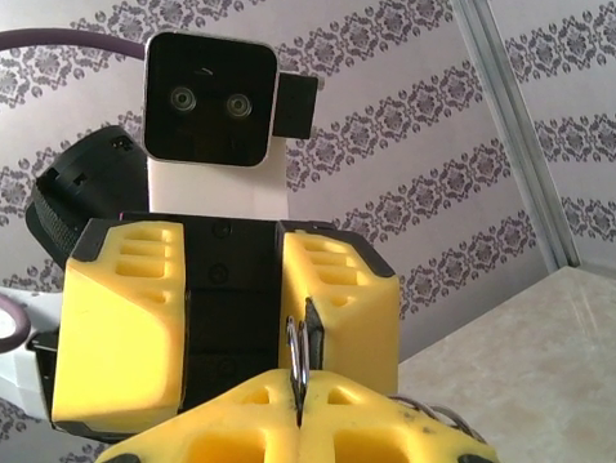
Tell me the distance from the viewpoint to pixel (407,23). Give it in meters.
0.766 metres

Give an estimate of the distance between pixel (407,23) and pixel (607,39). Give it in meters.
0.278 metres

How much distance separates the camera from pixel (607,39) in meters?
0.606 metres

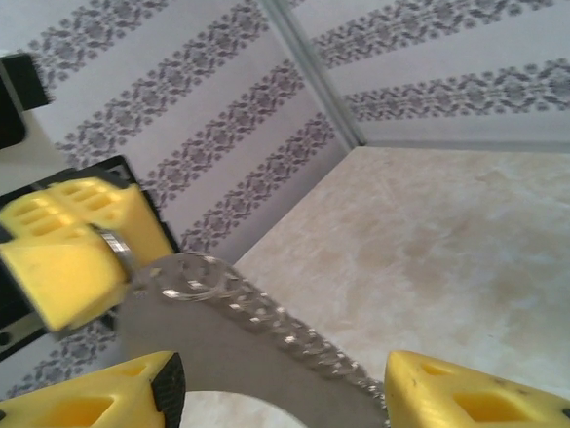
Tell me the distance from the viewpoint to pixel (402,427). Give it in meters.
0.080 metres

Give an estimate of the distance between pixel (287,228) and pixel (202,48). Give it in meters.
0.377 metres

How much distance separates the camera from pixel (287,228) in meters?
0.757 metres

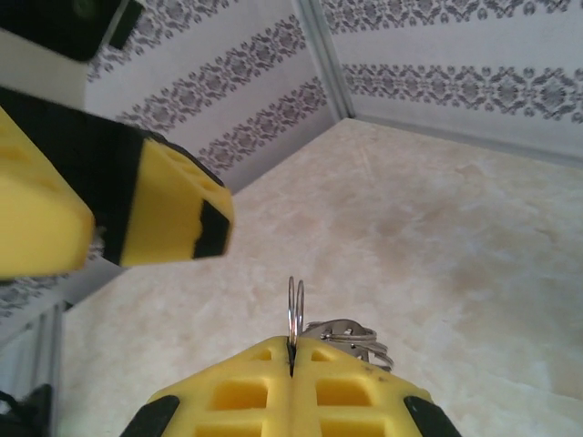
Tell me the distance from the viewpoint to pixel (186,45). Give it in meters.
0.650 metres

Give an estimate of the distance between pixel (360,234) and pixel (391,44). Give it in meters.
0.357 metres

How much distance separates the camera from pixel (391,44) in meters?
0.622 metres

